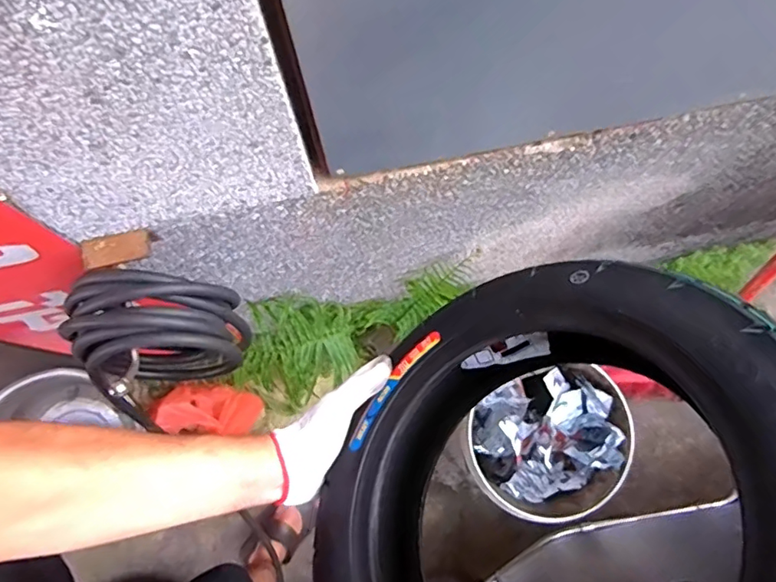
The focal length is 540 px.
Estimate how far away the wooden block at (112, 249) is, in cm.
53.5
